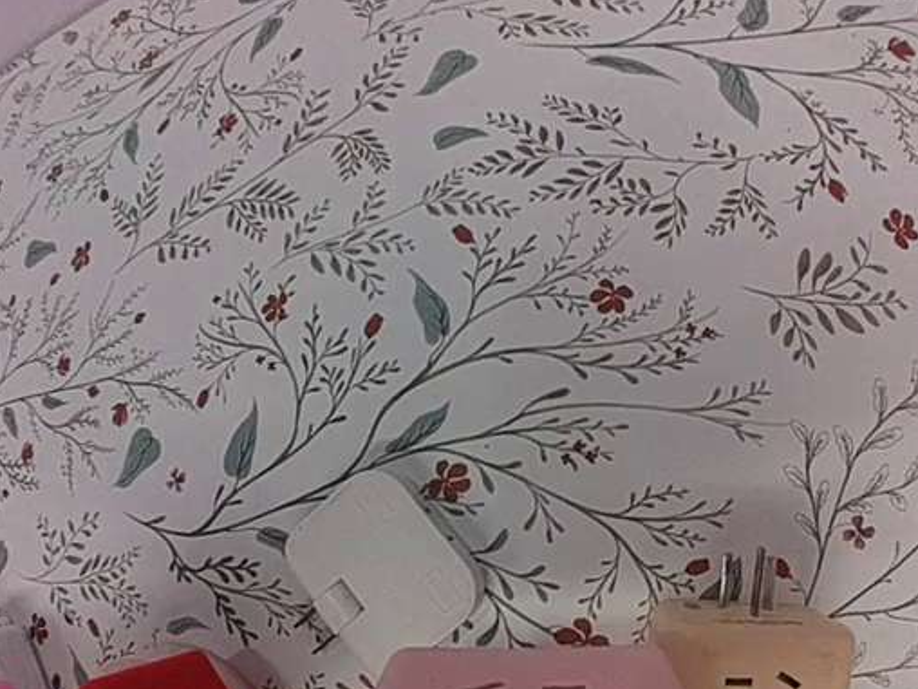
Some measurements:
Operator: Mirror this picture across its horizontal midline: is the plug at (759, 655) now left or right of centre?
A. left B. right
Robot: B. right
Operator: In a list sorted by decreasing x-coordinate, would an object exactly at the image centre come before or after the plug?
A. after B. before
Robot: A. after
